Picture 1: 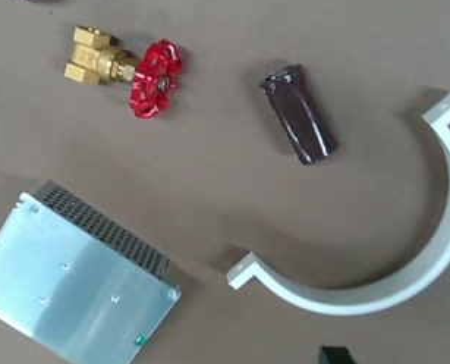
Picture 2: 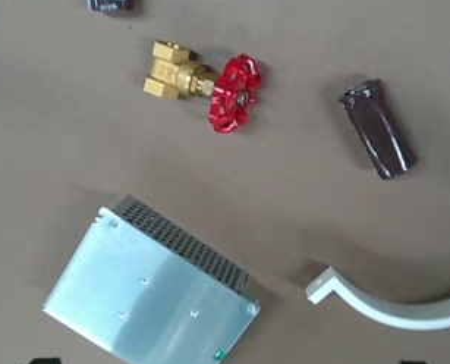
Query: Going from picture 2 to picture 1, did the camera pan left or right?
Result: Right
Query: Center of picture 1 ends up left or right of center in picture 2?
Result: Right
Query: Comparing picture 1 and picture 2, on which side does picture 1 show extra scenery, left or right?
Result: Right
